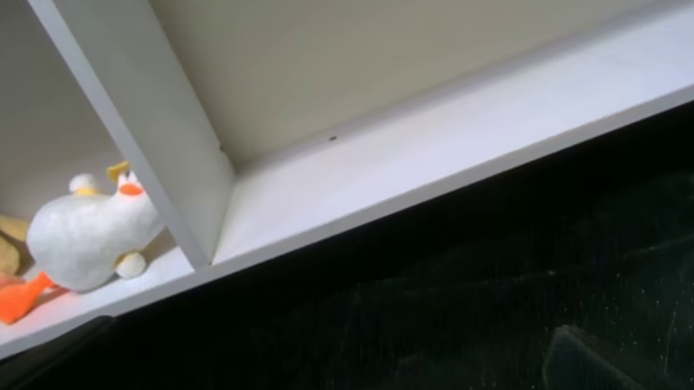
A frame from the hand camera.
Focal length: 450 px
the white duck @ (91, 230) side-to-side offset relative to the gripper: Left 8 in.
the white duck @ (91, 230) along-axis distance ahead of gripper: 8 in.
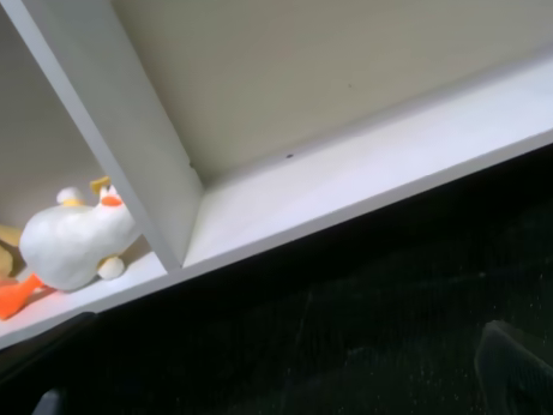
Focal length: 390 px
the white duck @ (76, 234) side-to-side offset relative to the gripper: Left 8 in.
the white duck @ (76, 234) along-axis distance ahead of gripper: 8 in.
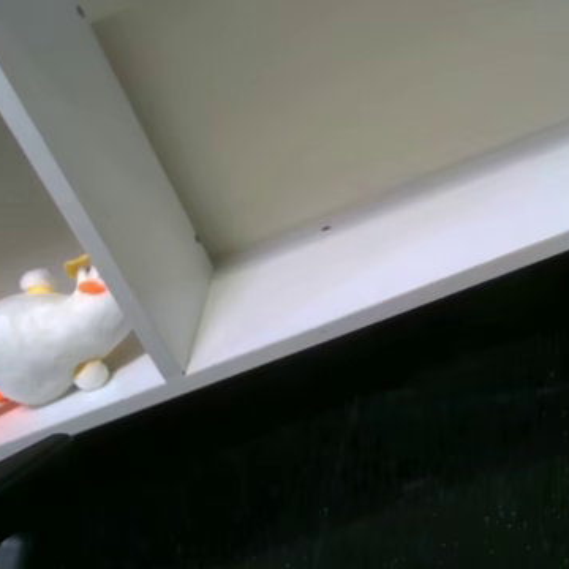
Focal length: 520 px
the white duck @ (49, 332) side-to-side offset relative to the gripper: Left 7 in.
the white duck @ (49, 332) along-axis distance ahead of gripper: 8 in.
